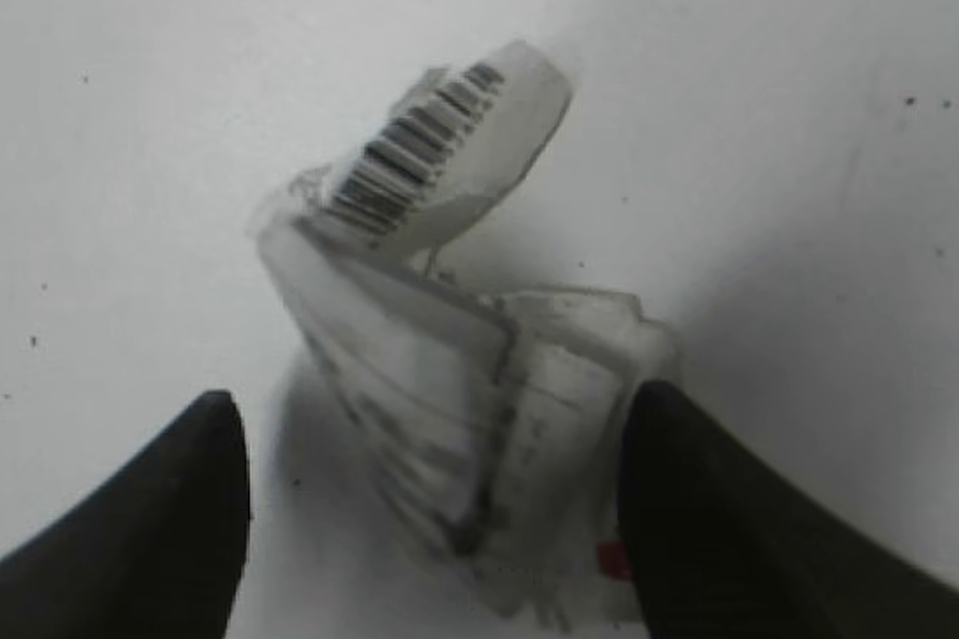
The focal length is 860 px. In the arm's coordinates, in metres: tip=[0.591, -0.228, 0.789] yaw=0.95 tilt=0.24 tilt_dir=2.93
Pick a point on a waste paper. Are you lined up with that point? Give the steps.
Waste paper: at (467, 398)
Going straight down, the gripper lands at: (436, 458)
Error right in the image ≈ 0.005 m
Error up in the image ≈ 0.016 m
Image right, in the arm's axes = (cos(yaw), sin(yaw)) = (cos(0.95), sin(0.95)) = (0.582, 0.813)
Image up, in the arm's axes = (-sin(yaw), cos(yaw)) = (-0.813, 0.582)
Move = error right × image right + error up × image up = 0.005 × (0.582, 0.813) + 0.016 × (-0.813, 0.582) = (-0.010, 0.013) m
New position = tip + move = (0.591, -0.228) + (-0.010, 0.013) = (0.581, -0.215) m
Length of the move = √((-0.010)² + 0.013²) = 0.016 m
Lined up (within 0.02 m)? 0.016 < 0.02, so yes
